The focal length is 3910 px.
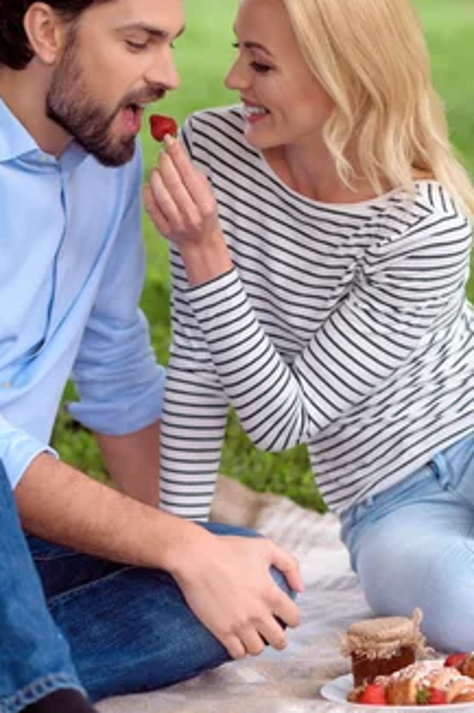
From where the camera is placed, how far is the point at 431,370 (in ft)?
28.8

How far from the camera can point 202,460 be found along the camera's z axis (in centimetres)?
875

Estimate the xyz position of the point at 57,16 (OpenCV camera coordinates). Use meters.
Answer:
(-0.36, -0.68, 7.83)

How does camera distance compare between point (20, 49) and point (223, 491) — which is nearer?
point (20, 49)

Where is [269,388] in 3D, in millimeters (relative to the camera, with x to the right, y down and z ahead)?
(67, 65, 8056)

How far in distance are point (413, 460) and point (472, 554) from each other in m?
0.41

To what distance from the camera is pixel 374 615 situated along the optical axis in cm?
900

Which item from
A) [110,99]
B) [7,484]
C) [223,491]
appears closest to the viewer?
[7,484]

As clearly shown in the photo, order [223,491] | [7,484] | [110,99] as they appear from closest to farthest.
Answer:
[7,484]
[110,99]
[223,491]

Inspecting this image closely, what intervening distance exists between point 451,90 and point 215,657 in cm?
1799

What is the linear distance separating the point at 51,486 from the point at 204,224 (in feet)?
2.67

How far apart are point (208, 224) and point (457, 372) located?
4.16 ft

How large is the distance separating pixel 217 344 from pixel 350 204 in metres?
0.69

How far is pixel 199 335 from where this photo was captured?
27.8 feet

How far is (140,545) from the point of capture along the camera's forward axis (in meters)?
7.18

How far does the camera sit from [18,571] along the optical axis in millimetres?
6380

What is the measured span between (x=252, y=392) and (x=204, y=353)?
18.9 inches

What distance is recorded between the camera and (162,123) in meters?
8.11

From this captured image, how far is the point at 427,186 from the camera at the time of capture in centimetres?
848

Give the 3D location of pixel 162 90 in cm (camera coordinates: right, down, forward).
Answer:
(-15, -54, 801)

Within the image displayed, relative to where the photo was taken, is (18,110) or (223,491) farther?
(223,491)

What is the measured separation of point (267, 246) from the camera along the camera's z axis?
8592mm

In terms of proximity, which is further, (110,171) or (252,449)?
(252,449)
